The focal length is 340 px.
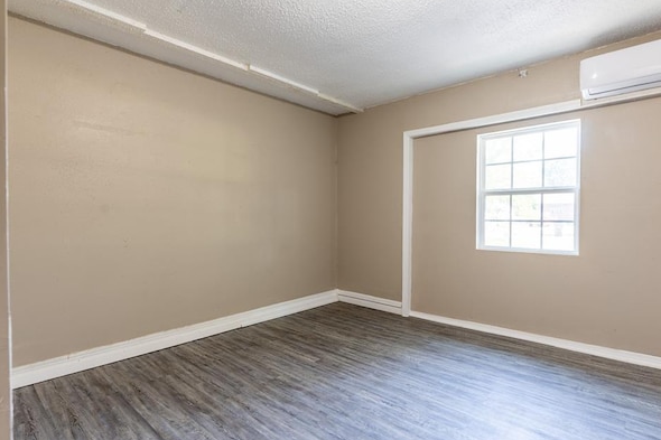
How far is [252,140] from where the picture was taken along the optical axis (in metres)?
3.86

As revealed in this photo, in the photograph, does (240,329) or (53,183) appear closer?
(53,183)

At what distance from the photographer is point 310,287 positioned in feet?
14.9

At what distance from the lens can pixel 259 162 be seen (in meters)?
3.93

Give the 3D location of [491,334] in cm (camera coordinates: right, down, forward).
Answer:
(165, 117, 341)

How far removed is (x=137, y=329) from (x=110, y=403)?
844mm

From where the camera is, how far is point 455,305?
375 cm

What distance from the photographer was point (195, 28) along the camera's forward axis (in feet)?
8.54

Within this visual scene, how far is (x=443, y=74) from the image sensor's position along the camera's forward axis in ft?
11.0

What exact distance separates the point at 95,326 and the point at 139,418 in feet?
3.54

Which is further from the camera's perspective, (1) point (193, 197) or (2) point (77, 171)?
(1) point (193, 197)

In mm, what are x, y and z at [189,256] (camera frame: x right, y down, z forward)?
(-1378, 362, 3335)

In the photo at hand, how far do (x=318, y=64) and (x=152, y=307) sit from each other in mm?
2722

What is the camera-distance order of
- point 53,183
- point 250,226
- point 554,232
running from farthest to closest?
point 250,226 > point 554,232 > point 53,183

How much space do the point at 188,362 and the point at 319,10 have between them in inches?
115

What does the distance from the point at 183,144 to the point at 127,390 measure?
211 cm

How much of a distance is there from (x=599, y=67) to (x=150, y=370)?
4.24 m

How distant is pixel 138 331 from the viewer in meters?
2.99

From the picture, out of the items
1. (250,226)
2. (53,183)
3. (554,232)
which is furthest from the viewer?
(250,226)

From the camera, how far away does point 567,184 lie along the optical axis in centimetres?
306

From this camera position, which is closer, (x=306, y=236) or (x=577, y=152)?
(x=577, y=152)

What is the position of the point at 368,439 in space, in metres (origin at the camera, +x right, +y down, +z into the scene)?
(0.21, 1.21, 1.86)

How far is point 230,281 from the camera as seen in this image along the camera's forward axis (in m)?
3.66
